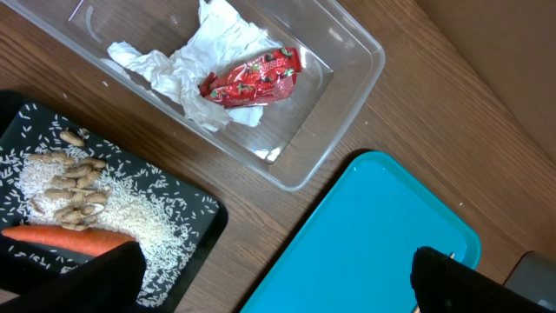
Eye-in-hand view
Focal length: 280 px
the black tray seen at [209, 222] forward distance from tips along the tool axis = 22.4 cm.
lateral gap from the jaws to the red wrapper = Left by 2.4 cm.
the red wrapper height off gripper centerline, wrist view = Up by 0.8 cm.
side shift to align with the black tray = Left by 9.2 cm.
